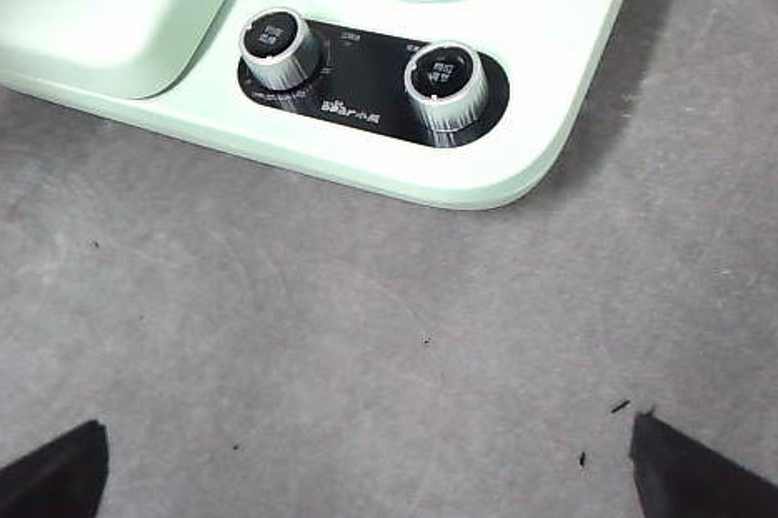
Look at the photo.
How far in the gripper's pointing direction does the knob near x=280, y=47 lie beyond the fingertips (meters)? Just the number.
0.25
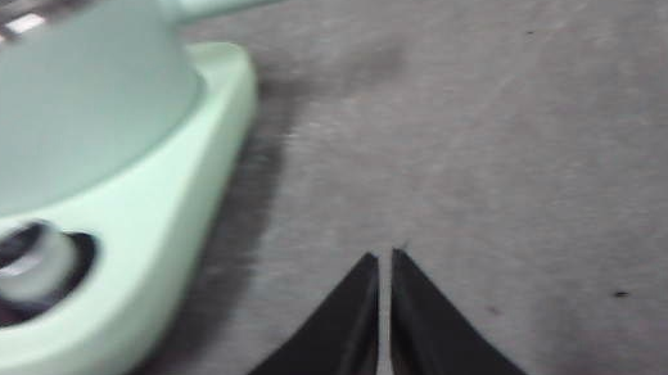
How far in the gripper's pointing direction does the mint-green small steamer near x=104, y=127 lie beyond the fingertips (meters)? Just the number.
0.17
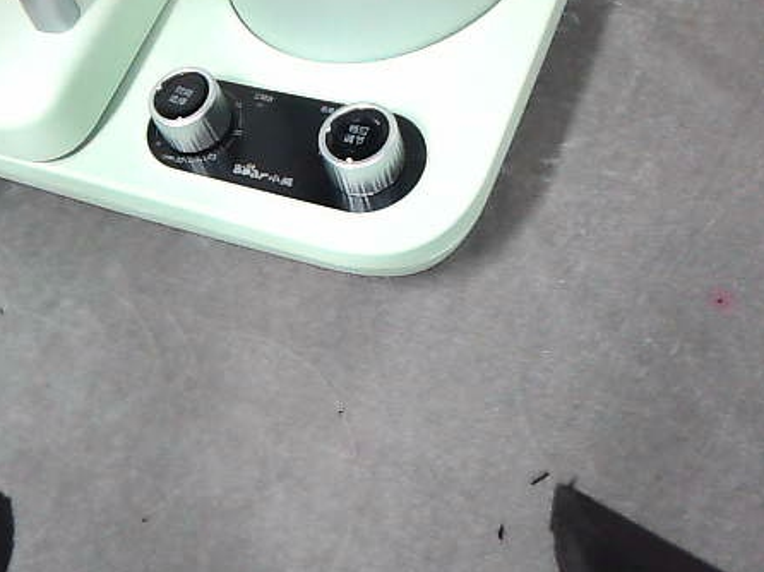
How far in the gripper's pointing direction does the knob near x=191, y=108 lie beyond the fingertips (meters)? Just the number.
0.25
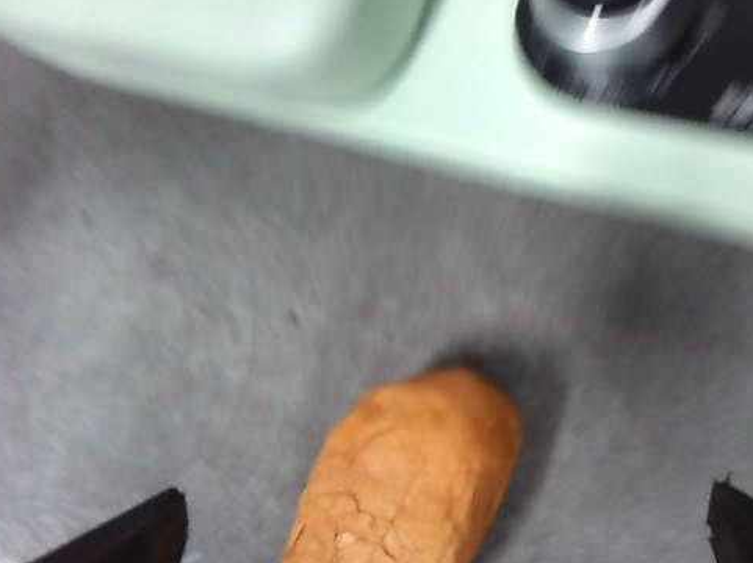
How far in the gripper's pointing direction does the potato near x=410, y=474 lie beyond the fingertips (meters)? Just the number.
0.06
